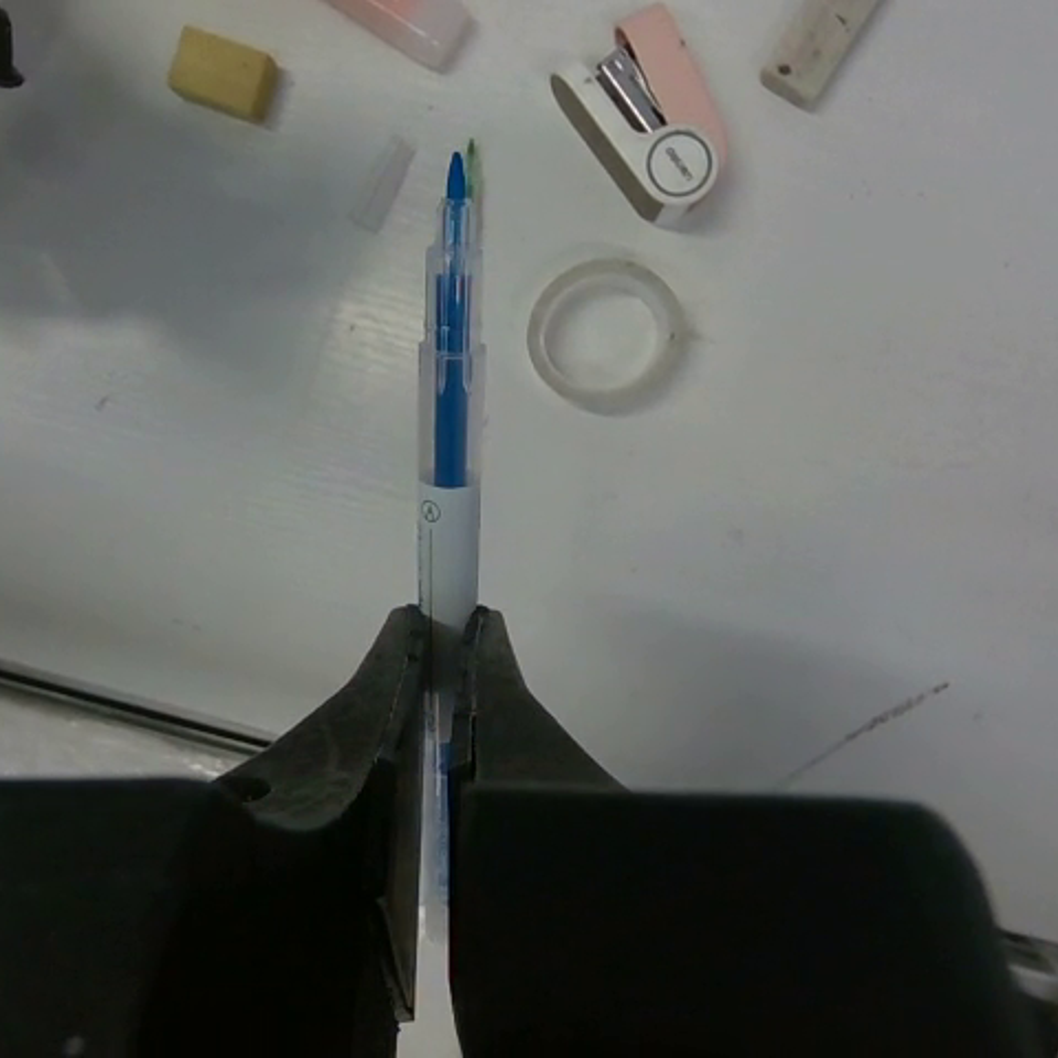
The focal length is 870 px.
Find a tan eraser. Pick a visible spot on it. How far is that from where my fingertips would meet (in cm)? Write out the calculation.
Where the fingertips would meet: at (448, 634), depth ≈ 14.9 cm
Tan eraser: at (223, 71), depth ≈ 29.9 cm
Ahead = object depth - fingertip depth = 29.9 - 14.9 = 15.0 cm
Right of the fingertips ≈ -8.4 cm
Down from the fingertips ≈ -17.6 cm
Total distance = √(ahead² + right² + down²) = √(15.0² + (-8.4)² + (-17.6)²) = 24.6 cm
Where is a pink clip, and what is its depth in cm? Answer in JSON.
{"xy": [662, 122], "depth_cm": 28.1}
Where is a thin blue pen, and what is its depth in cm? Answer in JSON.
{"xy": [446, 395], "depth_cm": 12.4}
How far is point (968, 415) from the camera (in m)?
0.302
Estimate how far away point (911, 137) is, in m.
0.295
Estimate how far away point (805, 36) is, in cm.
28.8
